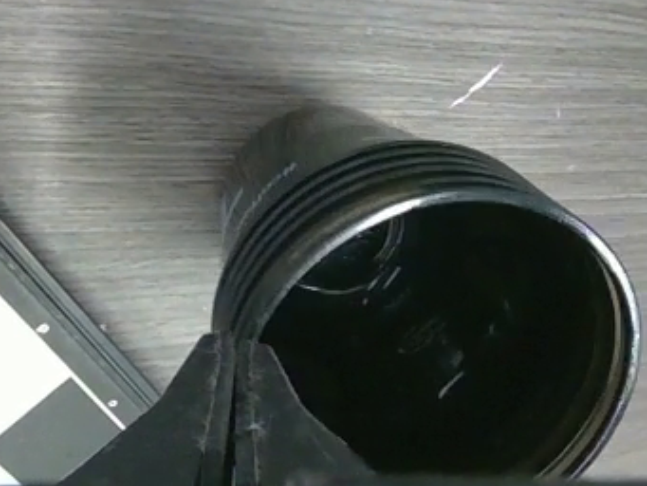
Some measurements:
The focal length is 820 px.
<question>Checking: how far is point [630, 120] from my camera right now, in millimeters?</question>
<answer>Roughly 347 mm.</answer>
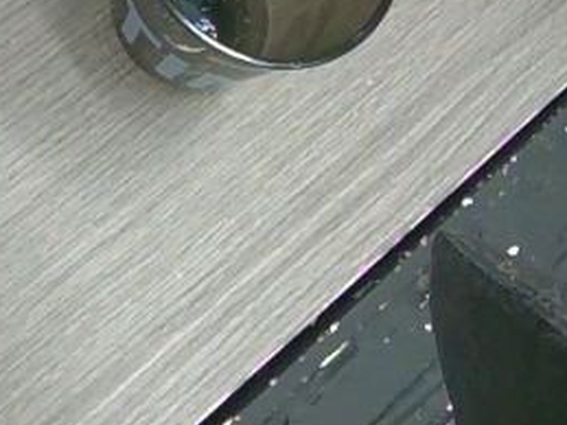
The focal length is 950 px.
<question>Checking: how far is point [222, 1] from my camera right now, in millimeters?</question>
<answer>Roughly 369 mm.</answer>
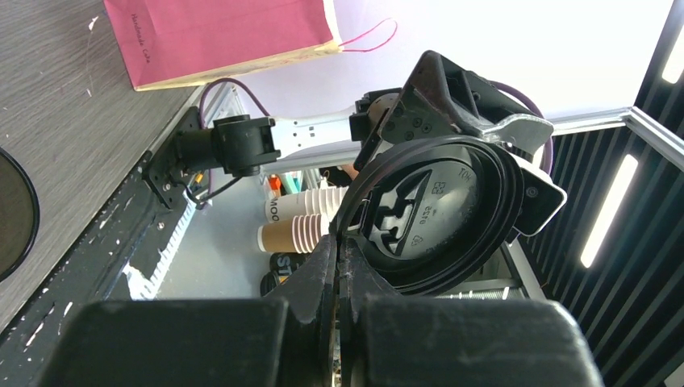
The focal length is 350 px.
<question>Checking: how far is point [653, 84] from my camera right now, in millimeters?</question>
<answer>Roughly 2316 mm.</answer>
